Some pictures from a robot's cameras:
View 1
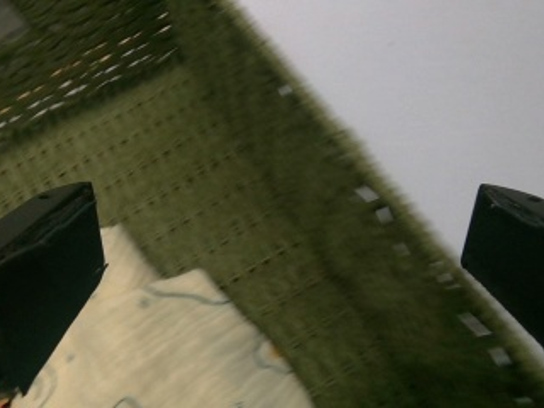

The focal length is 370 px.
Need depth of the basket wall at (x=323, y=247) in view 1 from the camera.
8.2 inches.
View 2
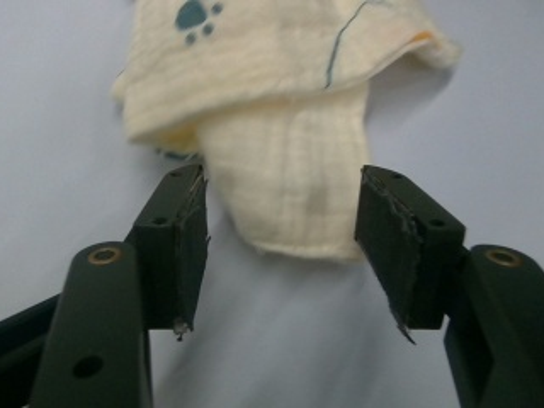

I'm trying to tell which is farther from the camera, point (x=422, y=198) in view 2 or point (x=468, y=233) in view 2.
Point (x=468, y=233) in view 2.
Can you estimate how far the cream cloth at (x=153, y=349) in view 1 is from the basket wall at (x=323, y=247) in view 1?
4.2 inches.
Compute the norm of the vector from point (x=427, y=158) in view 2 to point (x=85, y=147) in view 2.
5.0 inches.
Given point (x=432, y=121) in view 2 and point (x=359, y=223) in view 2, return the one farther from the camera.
Point (x=432, y=121) in view 2.
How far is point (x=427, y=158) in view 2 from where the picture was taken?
5.6 inches.
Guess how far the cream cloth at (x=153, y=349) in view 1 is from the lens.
7.5 inches.
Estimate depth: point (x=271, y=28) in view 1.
12.1 inches.
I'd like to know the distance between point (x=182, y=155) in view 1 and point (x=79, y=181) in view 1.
3.0 inches.
